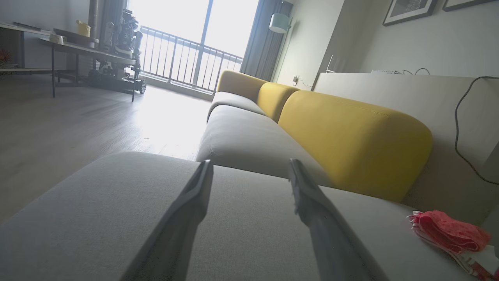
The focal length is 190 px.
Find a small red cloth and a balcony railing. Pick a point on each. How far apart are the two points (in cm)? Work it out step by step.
Small red cloth: at (454, 231), depth ≈ 40.2 cm
Balcony railing: at (179, 59), depth ≈ 337.4 cm
Gap across the image ≈ 231.1 cm
Depth gap = 337.4 − 40.2 = 297.2 cm
Total distance = √(gap across the image² + depth gap²) = √(231.1² + 297.2²) = 376.5 cm
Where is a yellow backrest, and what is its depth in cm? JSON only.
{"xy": [368, 143], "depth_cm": 73.8}
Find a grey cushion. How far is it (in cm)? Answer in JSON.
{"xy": [246, 143], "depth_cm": 81.9}
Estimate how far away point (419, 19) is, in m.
1.176
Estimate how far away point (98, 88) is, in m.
2.203
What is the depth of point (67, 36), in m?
2.005
